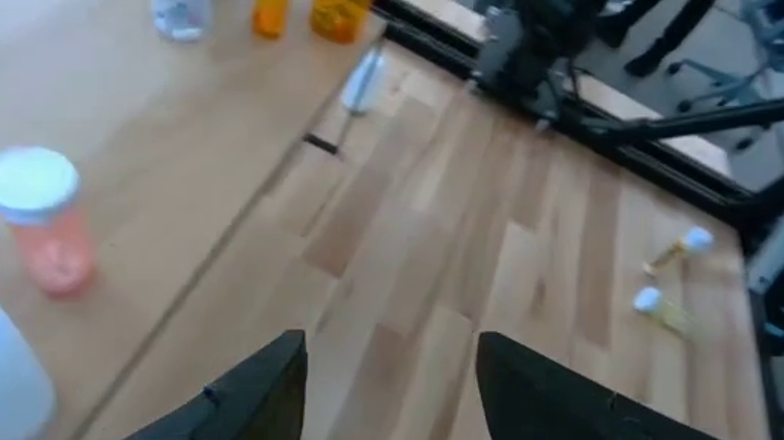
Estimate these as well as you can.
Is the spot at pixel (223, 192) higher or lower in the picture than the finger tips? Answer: Higher.
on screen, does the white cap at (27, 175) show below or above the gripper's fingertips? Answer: Above.
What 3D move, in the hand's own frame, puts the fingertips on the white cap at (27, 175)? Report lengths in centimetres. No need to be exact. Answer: 12 centimetres to the left; 3 centimetres up; 6 centimetres forward.
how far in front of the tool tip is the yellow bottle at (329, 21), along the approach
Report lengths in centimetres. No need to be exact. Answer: 28 centimetres.
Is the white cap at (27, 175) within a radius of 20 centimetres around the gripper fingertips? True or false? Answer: True.
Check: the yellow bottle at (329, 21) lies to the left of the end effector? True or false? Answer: True.
